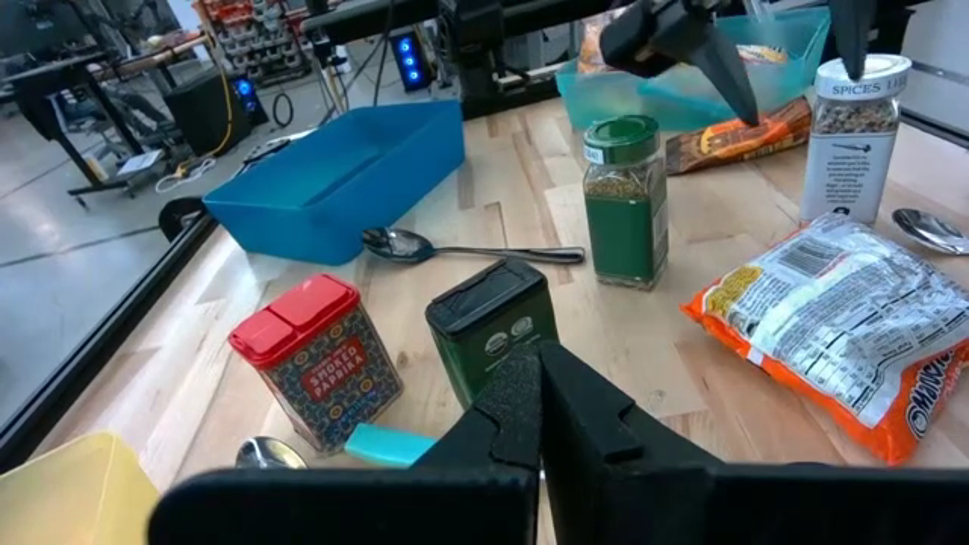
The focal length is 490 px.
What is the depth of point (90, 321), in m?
2.024
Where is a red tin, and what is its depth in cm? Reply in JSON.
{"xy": [315, 364], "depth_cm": 25.9}
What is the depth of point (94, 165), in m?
3.238
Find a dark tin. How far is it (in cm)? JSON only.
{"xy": [492, 327], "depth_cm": 23.0}
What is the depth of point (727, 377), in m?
0.265
